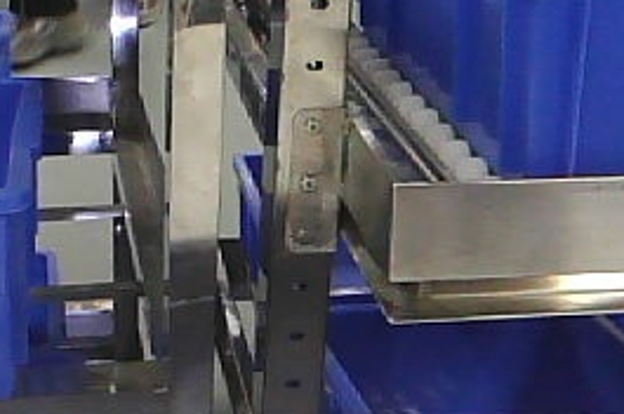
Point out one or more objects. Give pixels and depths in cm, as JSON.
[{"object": "right blue plastic bin", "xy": [611, 12], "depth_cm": 74.3}]
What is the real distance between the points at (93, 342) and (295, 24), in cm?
111.4
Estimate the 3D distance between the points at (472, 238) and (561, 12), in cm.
15.8
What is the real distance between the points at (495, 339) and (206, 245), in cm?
56.3
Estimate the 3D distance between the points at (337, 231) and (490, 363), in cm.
62.7
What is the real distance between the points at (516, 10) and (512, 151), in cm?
9.8
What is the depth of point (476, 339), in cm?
140.1
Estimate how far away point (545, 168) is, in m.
0.770
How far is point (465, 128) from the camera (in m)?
0.872
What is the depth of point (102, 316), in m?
1.803
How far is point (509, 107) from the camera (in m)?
0.780
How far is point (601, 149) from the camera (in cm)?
77.2
